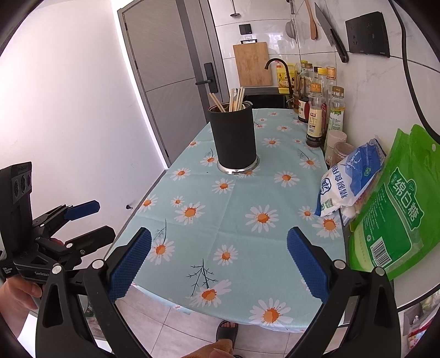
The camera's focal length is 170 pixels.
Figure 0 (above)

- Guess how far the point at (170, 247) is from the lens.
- 30.1cm
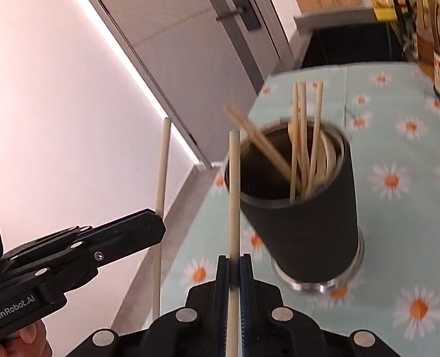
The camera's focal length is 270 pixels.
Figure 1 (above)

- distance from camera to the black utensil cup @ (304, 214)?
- 18.0cm
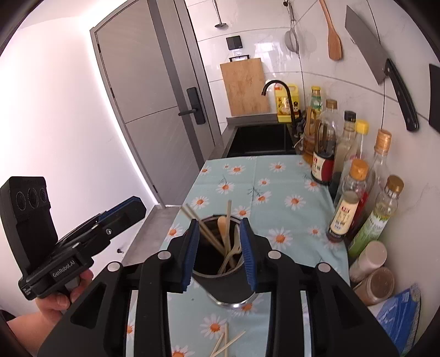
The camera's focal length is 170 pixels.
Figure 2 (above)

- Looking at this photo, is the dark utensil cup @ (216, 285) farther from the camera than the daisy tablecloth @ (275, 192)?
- no
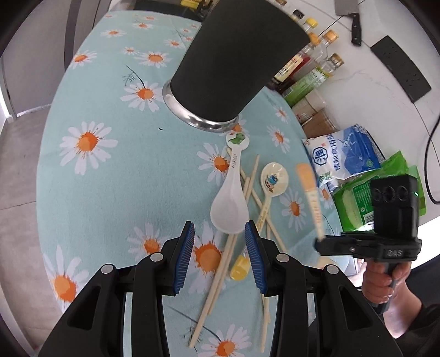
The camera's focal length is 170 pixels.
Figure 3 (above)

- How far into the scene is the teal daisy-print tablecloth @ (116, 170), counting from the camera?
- 13.1cm
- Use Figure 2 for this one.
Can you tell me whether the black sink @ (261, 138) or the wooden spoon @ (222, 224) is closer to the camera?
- the wooden spoon
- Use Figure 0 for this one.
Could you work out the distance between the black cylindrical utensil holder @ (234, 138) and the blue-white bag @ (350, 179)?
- 26.9cm
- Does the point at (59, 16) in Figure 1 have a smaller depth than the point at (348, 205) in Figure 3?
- no
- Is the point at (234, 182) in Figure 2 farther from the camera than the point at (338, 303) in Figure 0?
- yes
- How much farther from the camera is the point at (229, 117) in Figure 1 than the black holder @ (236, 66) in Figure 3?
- 145.7cm
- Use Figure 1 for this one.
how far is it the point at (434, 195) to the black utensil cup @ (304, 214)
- 24.3cm
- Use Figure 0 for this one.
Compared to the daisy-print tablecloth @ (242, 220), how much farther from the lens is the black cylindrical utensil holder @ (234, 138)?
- 5.8cm
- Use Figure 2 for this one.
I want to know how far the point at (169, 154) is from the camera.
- 143.8cm
